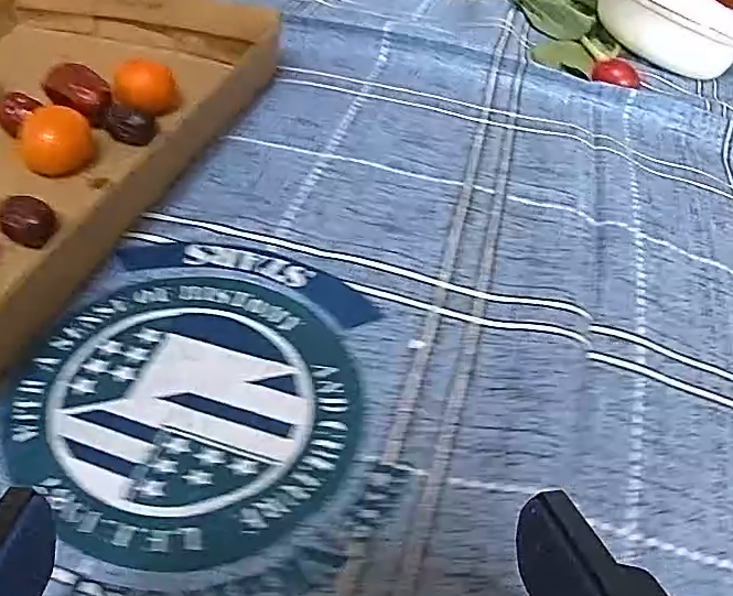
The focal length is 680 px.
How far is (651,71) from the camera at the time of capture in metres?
0.450

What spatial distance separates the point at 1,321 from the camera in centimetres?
18.9

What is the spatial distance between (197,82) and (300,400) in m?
0.220

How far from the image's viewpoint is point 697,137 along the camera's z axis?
38.3cm

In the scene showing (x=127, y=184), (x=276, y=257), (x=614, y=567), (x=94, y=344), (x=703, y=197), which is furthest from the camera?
(x=703, y=197)

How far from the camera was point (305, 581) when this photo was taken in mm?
172

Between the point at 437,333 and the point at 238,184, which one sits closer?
the point at 437,333

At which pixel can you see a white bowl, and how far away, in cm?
(670,25), 41.5 cm

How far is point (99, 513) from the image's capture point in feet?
0.582

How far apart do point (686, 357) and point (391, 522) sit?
14.3 centimetres

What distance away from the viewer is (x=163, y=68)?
0.316 metres

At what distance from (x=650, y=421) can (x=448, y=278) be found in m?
0.096

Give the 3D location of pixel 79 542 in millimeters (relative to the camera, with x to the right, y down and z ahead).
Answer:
(-80, 70, 170)

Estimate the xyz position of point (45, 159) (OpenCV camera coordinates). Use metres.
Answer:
(-0.139, -0.062, 0.268)

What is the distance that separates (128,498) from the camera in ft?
0.598

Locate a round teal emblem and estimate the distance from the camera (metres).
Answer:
(174, 422), 0.204 metres

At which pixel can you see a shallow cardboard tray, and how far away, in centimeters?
(75, 279), 23.1 centimeters

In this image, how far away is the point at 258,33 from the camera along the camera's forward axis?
0.359 metres

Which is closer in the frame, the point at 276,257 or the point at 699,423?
the point at 699,423

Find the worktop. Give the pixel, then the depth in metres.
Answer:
(626, 323), 0.260 metres

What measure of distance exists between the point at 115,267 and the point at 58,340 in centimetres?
4.2
